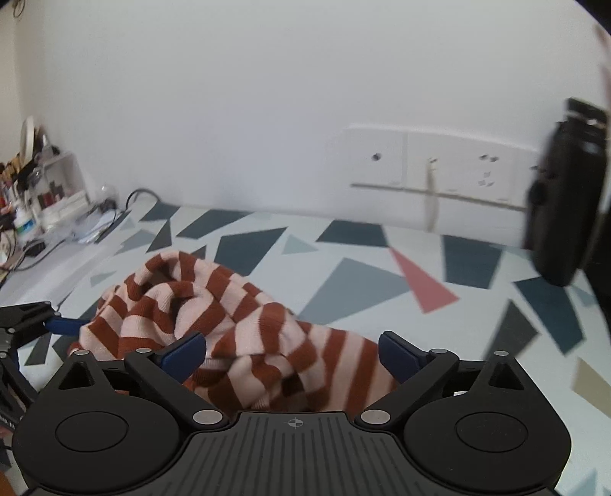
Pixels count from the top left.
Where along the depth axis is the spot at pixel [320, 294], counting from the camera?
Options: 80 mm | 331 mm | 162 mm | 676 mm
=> 331 mm
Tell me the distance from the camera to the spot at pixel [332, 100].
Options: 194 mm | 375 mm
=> 375 mm
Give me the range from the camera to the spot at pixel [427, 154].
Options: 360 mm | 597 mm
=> 360 mm
